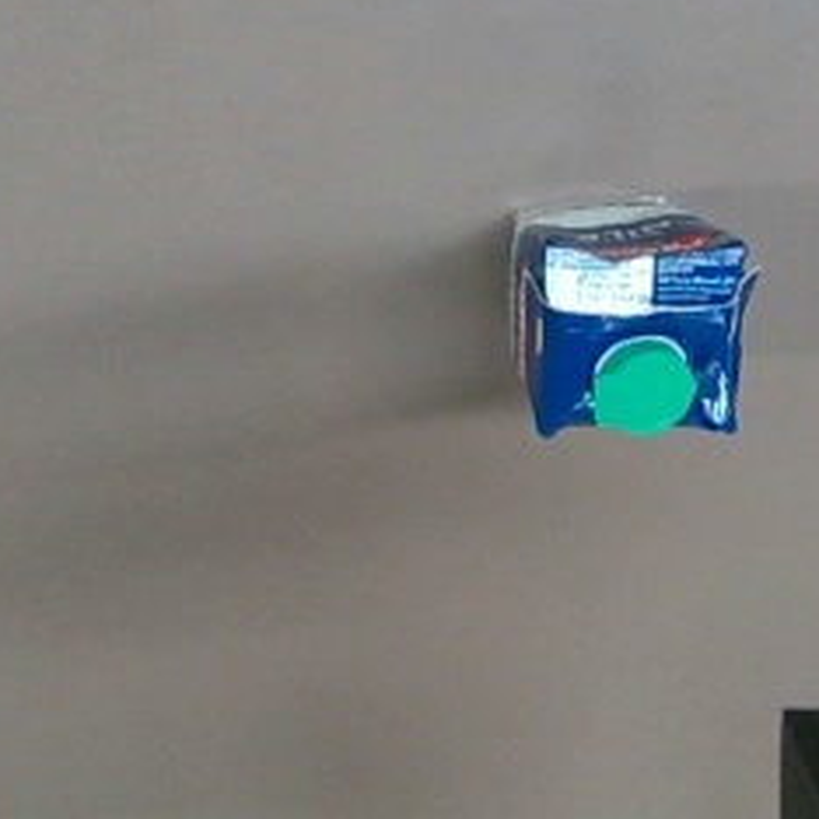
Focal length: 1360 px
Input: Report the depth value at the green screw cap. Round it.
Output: 44 cm
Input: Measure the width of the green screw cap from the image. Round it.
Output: 3 cm
